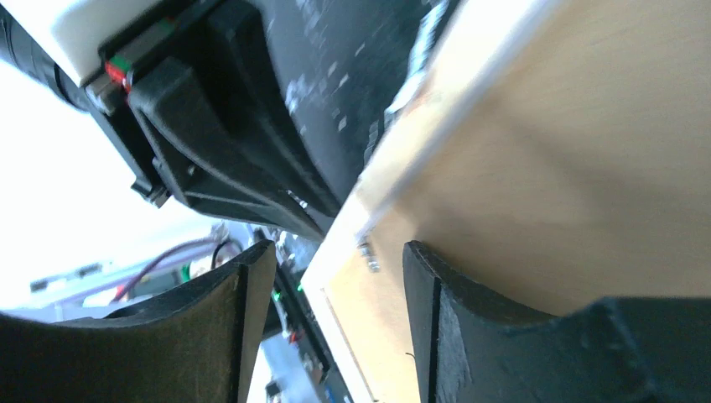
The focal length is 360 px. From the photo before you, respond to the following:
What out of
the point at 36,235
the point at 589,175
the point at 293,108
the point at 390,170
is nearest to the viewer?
the point at 589,175

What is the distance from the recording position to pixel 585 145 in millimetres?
83

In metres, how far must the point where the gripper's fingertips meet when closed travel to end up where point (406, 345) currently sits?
0.073

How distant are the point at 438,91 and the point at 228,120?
0.115m

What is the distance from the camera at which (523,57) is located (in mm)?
88

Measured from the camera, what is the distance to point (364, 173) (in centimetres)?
14.7

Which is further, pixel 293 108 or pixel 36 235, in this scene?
pixel 36 235

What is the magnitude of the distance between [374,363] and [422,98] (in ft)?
0.587

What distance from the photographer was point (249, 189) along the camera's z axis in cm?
16.7

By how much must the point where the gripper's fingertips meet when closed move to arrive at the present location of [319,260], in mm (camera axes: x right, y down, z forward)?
(-15, 18, 82)

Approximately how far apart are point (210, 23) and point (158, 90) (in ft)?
0.124

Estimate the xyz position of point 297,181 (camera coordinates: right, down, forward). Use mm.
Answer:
(-32, -13, 197)

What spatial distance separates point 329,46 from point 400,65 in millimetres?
56

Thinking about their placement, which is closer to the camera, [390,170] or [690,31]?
[690,31]

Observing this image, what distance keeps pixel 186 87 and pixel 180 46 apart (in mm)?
19

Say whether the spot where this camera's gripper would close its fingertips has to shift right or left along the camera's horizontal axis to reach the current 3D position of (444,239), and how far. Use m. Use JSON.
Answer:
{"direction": "right", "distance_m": 0.041}

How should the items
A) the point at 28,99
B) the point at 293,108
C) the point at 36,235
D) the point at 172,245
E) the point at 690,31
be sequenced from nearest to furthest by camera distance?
1. the point at 690,31
2. the point at 293,108
3. the point at 28,99
4. the point at 36,235
5. the point at 172,245

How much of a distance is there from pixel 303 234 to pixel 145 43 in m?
0.113

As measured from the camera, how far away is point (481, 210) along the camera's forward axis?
11.5 centimetres

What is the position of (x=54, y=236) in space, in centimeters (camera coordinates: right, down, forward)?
(-48.7, 5.0, 58.1)

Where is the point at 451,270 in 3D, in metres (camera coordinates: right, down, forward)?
(0.028, 0.019, 0.106)

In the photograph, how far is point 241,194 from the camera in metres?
0.189

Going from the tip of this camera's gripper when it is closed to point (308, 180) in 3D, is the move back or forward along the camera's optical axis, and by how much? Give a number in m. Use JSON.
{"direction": "forward", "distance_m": 0.045}

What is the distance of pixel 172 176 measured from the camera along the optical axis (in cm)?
16.7

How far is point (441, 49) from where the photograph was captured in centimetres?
9.6

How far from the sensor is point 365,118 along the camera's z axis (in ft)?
0.564
